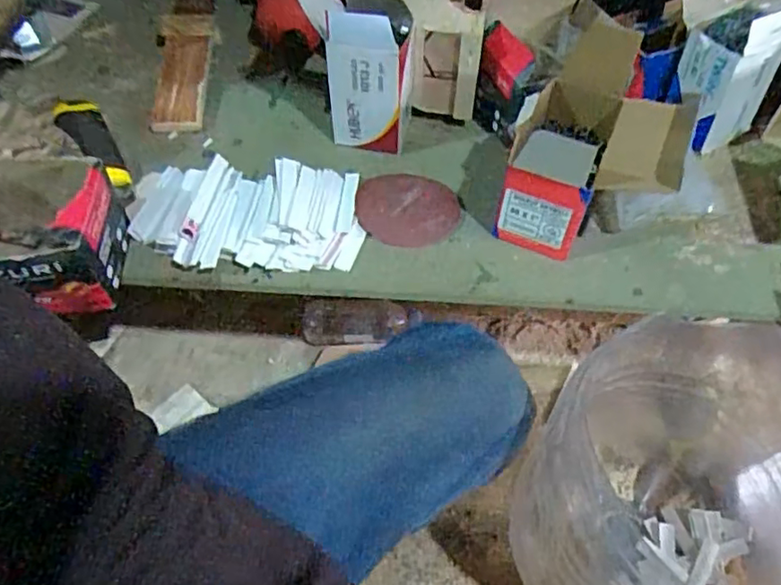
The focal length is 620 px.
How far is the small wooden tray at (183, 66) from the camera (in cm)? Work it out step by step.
Endpoints: (190, 14), (177, 132)
Actual span ≈ 12.9 cm
Span in the image = √((190 − 177)² + (132 − 14)²) = 119 px
Depth = focal length × actual span / span in the image = 620 × 12.9 / 119 = 67.2 cm
